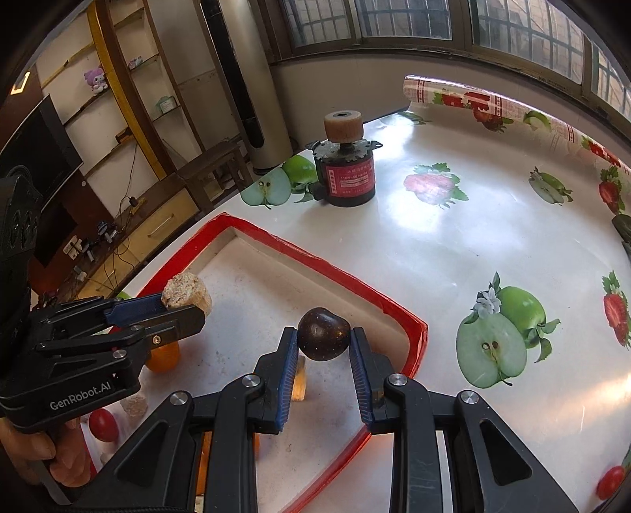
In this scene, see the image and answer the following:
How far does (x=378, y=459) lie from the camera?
107 millimetres

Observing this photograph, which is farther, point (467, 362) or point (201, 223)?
point (201, 223)

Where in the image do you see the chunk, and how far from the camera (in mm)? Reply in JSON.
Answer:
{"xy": [183, 294], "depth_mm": 144}

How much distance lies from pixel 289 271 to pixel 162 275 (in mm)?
119

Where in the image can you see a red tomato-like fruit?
(610,482)

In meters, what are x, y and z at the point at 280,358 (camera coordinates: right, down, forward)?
(-0.017, 0.035, 0.093)

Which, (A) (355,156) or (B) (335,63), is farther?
(B) (335,63)

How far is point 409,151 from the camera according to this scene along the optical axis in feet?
0.939

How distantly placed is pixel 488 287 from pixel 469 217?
0.259 ft

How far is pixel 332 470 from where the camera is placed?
93 millimetres

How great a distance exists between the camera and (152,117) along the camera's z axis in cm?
116.2

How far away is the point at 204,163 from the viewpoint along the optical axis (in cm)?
116.9

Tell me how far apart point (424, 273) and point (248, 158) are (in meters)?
1.958

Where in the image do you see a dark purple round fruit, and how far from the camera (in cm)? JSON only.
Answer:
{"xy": [323, 334], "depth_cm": 11.4}

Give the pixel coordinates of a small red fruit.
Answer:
(103, 424)

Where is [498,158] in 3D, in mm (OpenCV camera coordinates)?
(256, -164, 255)

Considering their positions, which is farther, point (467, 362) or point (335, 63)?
point (335, 63)

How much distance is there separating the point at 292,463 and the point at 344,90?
165.9cm

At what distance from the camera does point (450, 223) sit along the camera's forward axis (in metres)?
0.200

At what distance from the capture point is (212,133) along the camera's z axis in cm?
156.6

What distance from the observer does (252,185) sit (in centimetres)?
25.3
